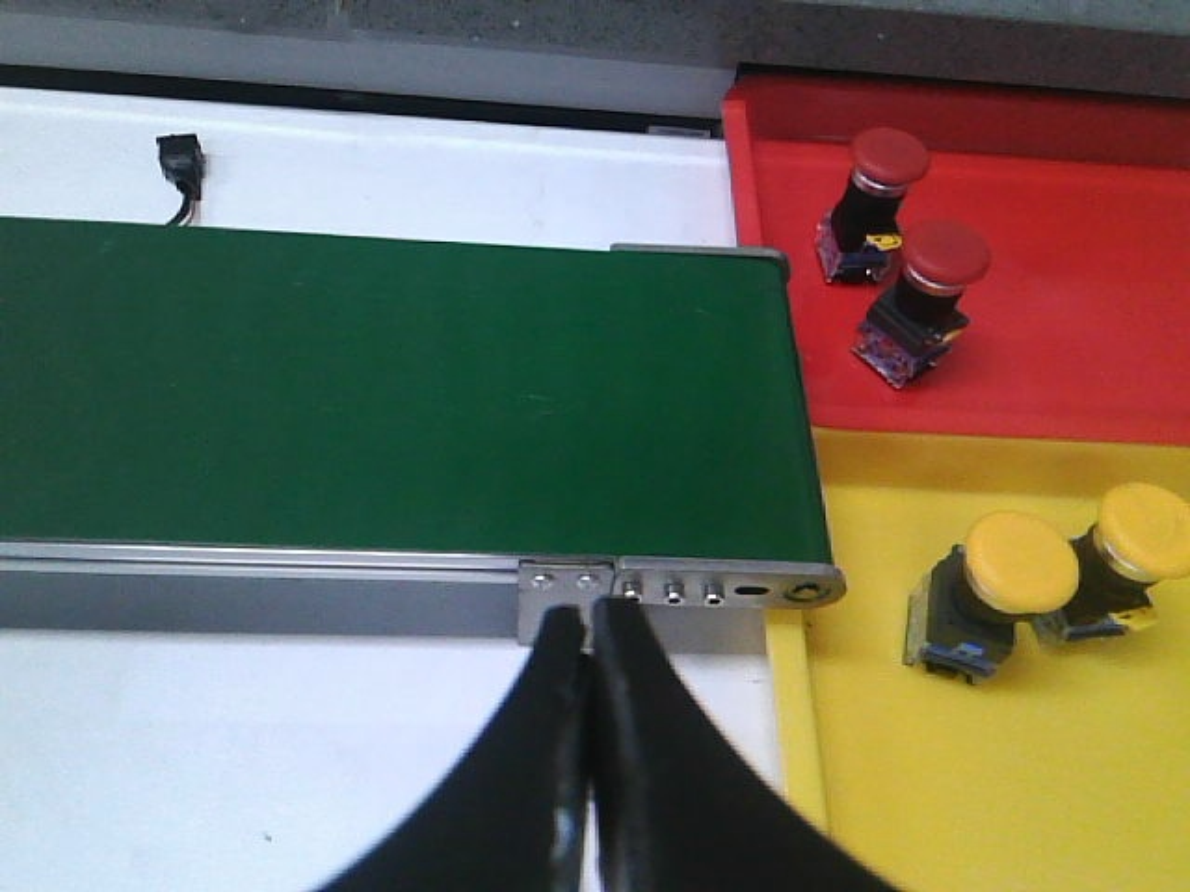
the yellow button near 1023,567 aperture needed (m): 0.04
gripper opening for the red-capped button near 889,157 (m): 0.04
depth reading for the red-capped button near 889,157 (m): 0.44
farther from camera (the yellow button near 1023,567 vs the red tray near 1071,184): red tray
